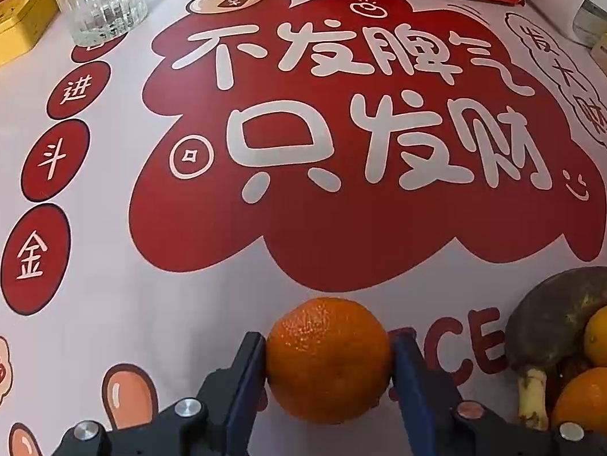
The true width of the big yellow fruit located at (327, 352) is 1.6 inches.
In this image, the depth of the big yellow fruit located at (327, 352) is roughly 4.1 inches.
